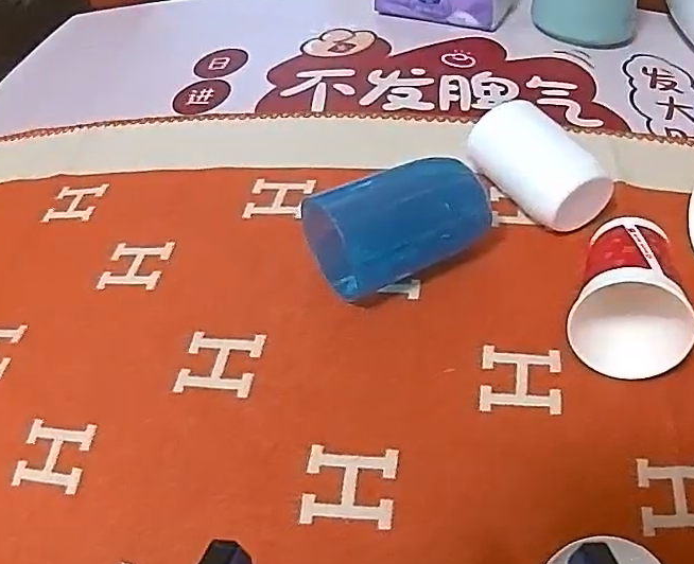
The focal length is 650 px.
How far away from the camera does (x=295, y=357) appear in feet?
1.255

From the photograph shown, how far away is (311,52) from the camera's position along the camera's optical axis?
65.4cm

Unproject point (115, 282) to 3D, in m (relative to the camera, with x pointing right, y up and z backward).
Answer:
(-0.162, 0.003, -0.439)

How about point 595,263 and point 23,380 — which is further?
point 23,380

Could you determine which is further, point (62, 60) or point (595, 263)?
point (62, 60)

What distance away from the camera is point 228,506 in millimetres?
321

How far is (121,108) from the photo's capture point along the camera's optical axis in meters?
0.609

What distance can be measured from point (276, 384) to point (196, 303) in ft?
0.285

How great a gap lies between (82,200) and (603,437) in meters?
0.429

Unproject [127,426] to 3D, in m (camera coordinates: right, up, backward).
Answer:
(-0.129, -0.080, -0.358)

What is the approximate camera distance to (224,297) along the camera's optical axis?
420mm

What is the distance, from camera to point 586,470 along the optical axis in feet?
1.043

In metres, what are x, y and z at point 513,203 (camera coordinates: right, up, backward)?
(0.120, 0.060, -0.465)

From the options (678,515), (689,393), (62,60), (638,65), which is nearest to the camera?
(678,515)

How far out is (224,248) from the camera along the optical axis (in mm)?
452

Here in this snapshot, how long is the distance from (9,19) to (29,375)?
830mm

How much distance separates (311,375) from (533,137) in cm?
22.2

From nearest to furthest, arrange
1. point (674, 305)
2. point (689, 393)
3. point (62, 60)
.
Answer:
point (674, 305) < point (689, 393) < point (62, 60)

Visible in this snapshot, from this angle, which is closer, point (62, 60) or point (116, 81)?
point (116, 81)

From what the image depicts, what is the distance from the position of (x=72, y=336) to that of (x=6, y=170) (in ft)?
0.828

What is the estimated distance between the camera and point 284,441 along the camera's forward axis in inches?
13.58

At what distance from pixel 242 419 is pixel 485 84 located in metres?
0.398

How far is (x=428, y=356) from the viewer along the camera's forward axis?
377mm
